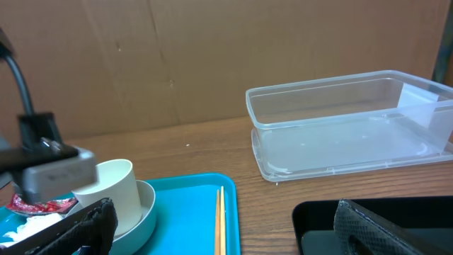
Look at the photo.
Pulling the black tray at (x=422, y=214) to centre it in the picture: is the leading edge its right or left side? -> left
If the gripper moved sideways into the red wrapper at (x=60, y=205), which side of the gripper, right or left, would lead into the contact, as the camera sees it? -> left
If this photo were rotated 180 degrees, which side would the black tray at (x=422, y=214) be on, left or right? -> left
Is a left pan the correct fix for the small white cup at (x=115, y=186) being off-centre? -> yes
